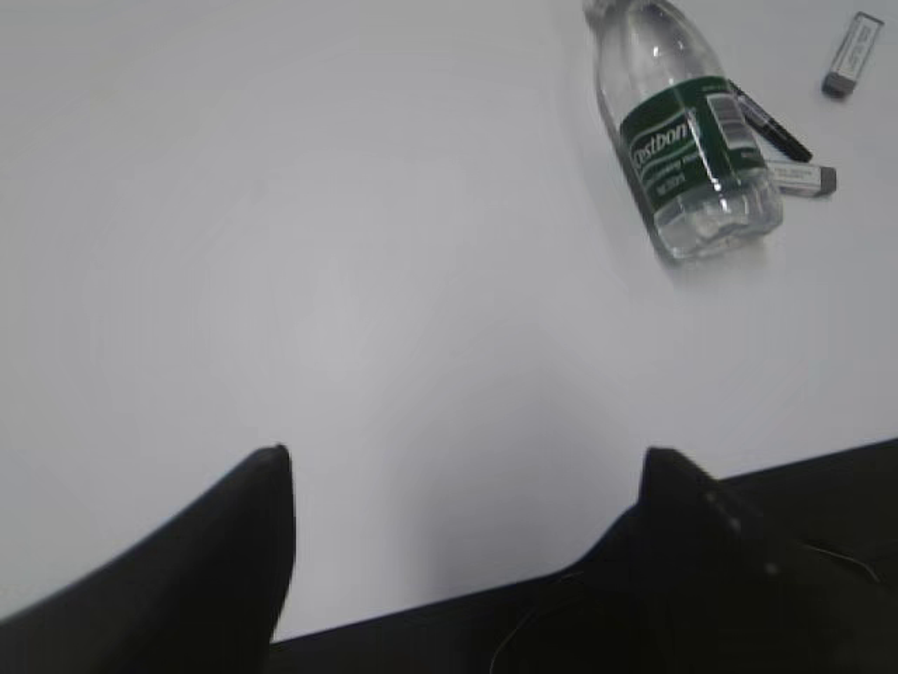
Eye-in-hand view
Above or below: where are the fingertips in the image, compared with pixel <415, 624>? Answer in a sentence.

The fingertips appear above pixel <415, 624> in the image.

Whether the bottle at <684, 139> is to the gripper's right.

Yes

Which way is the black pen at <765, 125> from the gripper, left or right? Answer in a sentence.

In the photo, the black pen at <765, 125> is found to the right of the gripper.

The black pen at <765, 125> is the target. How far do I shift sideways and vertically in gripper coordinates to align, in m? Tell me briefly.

The gripper should go 0.174 meters right and 0.033 meters up.

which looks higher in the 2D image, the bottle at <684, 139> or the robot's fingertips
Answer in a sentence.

In the 2D image, the bottle at <684, 139> appears higher than the robot's fingertips.

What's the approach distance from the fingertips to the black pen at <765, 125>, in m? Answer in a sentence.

The along-axis distance from the fingertips to the black pen at <765, 125> works out to 0.308 meters.

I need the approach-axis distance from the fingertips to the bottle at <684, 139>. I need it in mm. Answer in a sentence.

To be level with the bottle at <684, 139>, the gripper must still advance 247 millimeters.

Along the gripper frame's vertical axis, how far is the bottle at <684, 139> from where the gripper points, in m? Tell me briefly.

It's 0.033 meters up.

